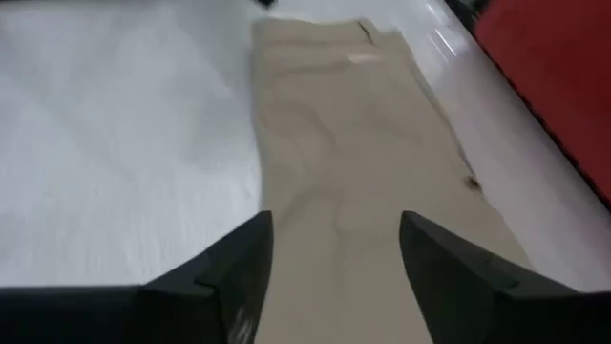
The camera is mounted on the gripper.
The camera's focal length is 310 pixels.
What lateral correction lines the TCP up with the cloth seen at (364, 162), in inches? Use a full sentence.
Laterally, the cloth seen at (364, 162) lies away from the gripper tips by 2.2 inches right.
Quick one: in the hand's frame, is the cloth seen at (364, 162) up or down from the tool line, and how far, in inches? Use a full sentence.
For the arm to point straight at the cloth seen at (364, 162), its up/down shift in gripper coordinates is 2.5 inches down.
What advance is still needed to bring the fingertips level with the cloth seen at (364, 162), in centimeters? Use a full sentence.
The forward offset of the cloth seen at (364, 162) from the gripper's fingertips along the tool axis is 25.6 centimeters.
